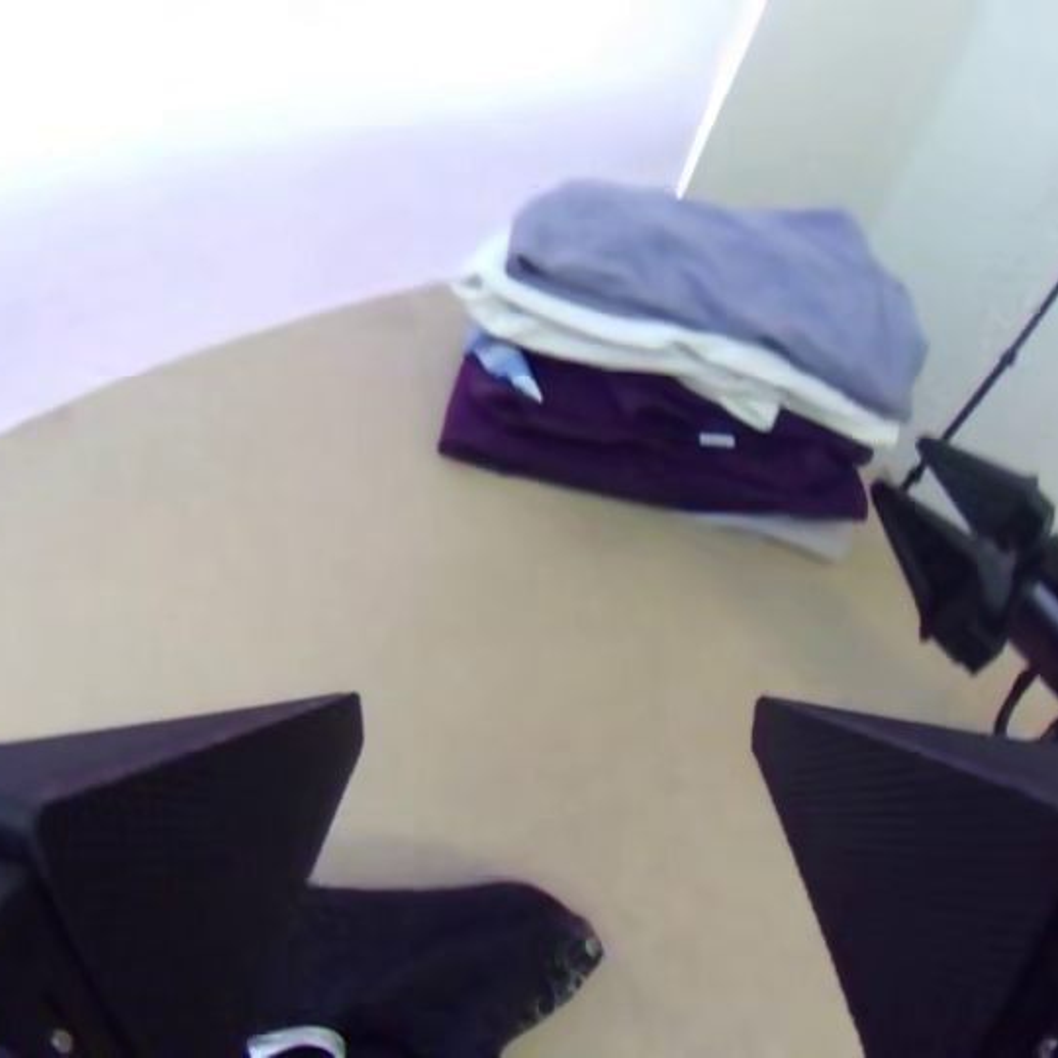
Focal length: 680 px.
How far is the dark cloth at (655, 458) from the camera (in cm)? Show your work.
True size ≈ 9.1 cm
Edge pixels: (647, 503), (672, 378)
Apparent size = √((672 - 647)² + (503 - 378)²) = 127 px
Depth = focal length × true size / apparent size = 680 × 9.1 / 127 = 48.7 cm
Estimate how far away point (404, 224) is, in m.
0.674
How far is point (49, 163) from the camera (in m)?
0.354
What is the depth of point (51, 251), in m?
0.409
